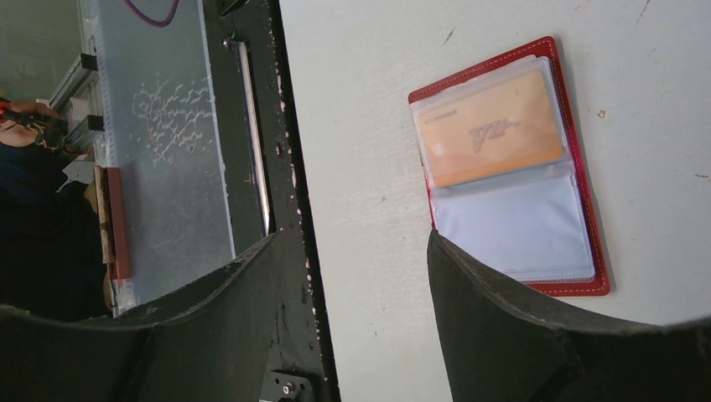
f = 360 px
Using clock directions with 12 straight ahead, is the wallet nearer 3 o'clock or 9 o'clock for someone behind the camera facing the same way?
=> 3 o'clock
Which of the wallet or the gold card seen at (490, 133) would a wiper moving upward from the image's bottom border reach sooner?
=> the wallet
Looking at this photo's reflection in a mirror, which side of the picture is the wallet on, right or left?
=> left
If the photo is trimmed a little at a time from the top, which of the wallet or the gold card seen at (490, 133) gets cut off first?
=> the gold card
